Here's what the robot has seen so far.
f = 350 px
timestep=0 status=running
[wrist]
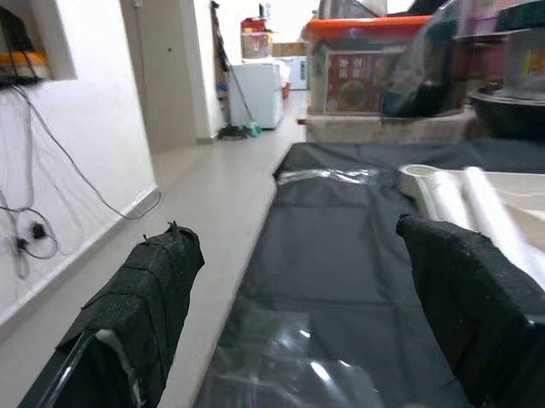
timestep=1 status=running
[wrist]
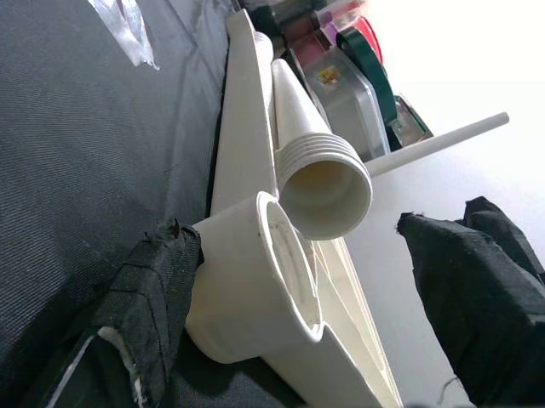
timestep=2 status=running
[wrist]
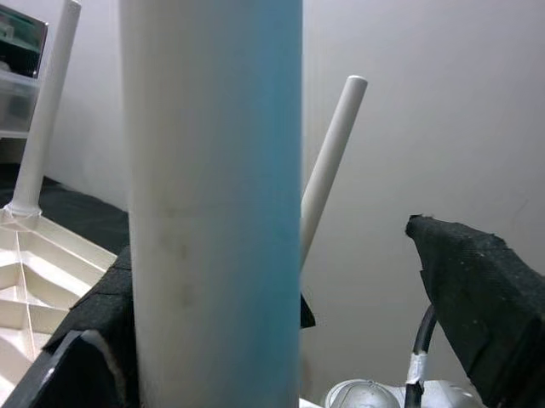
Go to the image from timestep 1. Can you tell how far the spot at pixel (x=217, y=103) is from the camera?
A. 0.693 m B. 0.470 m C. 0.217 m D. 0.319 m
D

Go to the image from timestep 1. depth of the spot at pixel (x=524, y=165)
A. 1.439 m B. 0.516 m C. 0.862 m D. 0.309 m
C

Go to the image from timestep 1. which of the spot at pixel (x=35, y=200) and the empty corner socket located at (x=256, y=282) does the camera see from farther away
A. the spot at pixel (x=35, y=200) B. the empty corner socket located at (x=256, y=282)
B

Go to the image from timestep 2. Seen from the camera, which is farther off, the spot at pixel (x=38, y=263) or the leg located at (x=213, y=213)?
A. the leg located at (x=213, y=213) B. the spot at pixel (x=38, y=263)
B

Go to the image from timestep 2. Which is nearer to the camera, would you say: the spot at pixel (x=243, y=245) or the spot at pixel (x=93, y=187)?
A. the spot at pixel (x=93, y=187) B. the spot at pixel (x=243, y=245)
B

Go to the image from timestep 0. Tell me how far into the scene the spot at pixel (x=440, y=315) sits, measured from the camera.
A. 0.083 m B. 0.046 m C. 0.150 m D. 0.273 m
A

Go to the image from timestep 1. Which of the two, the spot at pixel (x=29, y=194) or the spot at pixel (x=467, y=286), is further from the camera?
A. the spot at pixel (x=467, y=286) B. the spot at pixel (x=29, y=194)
B

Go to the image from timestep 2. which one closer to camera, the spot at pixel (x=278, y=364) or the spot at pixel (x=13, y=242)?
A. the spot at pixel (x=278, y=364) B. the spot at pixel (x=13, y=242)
A

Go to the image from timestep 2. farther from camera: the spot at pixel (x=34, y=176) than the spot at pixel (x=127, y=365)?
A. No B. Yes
B

